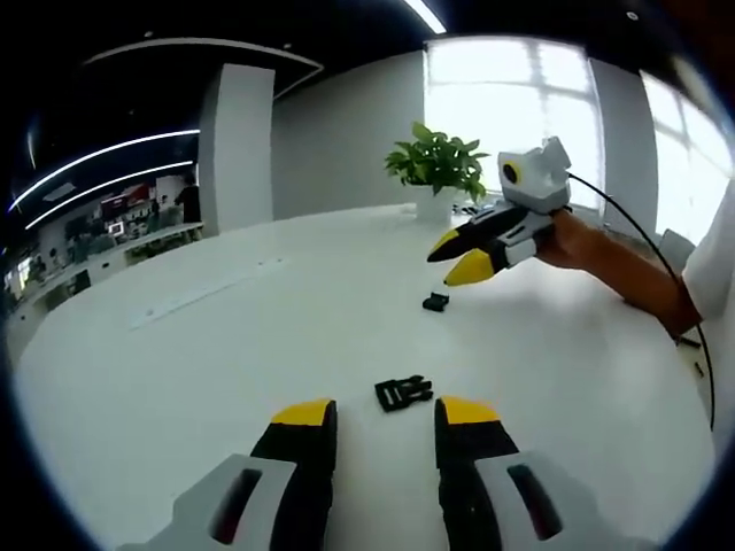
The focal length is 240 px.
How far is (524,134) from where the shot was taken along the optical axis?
1.601m

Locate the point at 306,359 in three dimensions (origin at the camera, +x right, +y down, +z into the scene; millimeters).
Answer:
(-47, 49, 152)

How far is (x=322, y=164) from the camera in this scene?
2.844 meters

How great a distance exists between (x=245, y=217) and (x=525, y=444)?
3.197m

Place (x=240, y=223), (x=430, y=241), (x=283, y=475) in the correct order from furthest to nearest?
(x=240, y=223) → (x=430, y=241) → (x=283, y=475)

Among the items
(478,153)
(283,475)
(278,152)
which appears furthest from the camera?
(278,152)

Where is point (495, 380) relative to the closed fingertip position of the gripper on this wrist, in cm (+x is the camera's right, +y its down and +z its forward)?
(7.5, 0.7, 0.4)

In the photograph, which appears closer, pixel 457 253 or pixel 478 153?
pixel 457 253

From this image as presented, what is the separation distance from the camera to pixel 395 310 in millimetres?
215

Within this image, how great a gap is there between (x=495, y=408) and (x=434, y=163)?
78.8cm

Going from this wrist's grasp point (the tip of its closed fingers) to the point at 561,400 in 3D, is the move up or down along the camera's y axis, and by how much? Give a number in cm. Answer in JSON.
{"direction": "down", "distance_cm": 1.9}

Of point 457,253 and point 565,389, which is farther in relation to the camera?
point 457,253

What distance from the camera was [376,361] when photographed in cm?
15.1

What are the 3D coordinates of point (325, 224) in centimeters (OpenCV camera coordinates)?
(-16.1, -19.3, 72.8)

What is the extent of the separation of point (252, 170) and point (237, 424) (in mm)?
3226

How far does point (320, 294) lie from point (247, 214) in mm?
2993

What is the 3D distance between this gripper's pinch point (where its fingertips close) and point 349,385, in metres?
0.016

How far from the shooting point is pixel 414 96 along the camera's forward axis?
1.944m

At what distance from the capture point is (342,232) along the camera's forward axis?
0.586 metres

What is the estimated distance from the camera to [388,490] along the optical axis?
7.1 centimetres

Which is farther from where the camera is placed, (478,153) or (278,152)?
(278,152)

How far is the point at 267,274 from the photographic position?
308mm

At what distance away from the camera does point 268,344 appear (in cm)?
16.5

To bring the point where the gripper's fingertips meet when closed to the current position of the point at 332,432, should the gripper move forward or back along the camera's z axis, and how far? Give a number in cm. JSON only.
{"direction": "back", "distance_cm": 3.7}

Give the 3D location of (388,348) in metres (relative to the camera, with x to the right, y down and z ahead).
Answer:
(0.008, 0.043, 0.164)

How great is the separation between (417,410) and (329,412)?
0.156 ft

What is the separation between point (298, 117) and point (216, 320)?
3.762 m
